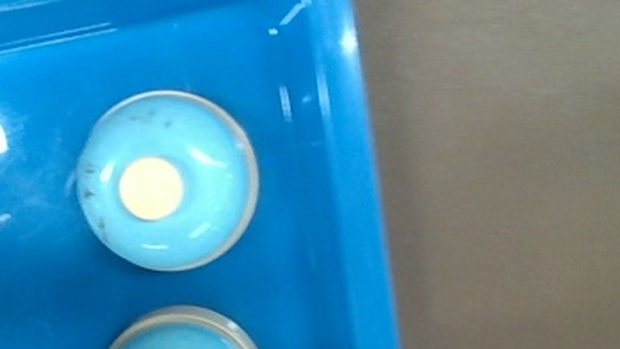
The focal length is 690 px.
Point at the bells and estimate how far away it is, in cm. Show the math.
Pixel: (164, 182)
Edges: (77, 181), (257, 181)
Size in pixels = 257 - 77 = 180 px
Real size ≈ 6.1 cm
Distance = focal length · real size / size in pixels = 690 · 6.1 / 180 = 23.4 cm
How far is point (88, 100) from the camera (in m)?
0.256
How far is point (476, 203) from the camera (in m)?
0.254
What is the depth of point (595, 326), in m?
0.259
